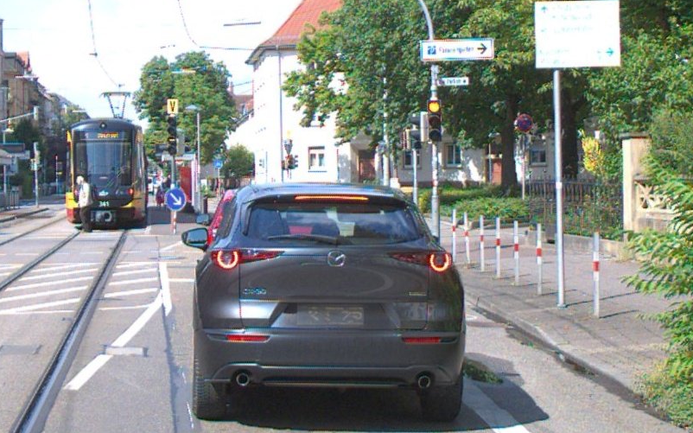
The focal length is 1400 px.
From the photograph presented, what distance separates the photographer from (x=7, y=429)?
28.5 ft

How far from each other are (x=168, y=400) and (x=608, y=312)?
7153mm

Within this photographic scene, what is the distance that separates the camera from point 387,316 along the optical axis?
8657 millimetres

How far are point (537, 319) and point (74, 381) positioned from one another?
6.62 metres

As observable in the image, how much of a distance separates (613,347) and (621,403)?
3.05 meters

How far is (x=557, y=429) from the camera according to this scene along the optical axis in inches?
362

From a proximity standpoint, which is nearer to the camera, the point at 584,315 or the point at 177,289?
the point at 584,315

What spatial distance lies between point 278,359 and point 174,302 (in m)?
9.89

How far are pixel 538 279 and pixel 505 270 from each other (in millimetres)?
2098

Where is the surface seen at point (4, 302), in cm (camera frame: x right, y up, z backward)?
(-443, -106, -1790)

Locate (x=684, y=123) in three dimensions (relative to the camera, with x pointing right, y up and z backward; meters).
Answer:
(5.12, 1.36, -21.46)

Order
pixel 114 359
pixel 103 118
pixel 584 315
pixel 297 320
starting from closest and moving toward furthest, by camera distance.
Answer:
1. pixel 297 320
2. pixel 114 359
3. pixel 584 315
4. pixel 103 118

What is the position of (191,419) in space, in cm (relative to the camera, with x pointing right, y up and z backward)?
(-102, -127, -915)

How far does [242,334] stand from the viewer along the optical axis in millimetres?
8663

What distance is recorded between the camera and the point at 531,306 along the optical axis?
56.6 feet

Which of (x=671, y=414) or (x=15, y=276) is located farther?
(x=15, y=276)

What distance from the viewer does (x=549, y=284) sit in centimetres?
1976

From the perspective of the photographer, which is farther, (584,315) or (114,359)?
(584,315)

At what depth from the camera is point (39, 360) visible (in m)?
11.9

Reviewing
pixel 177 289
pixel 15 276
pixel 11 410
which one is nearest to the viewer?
pixel 11 410

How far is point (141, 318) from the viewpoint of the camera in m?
15.8

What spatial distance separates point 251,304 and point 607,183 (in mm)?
18072

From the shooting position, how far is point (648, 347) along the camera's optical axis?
13.7 meters
